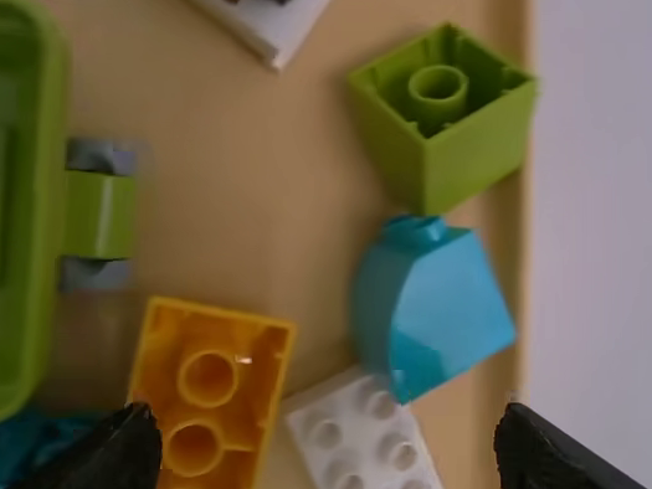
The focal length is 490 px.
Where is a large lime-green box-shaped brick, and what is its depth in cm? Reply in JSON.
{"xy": [442, 108], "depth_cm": 11.2}
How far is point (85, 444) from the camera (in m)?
0.071
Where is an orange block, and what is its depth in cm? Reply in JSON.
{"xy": [210, 365], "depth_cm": 10.9}
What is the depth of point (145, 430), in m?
0.081
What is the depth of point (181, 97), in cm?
11.9
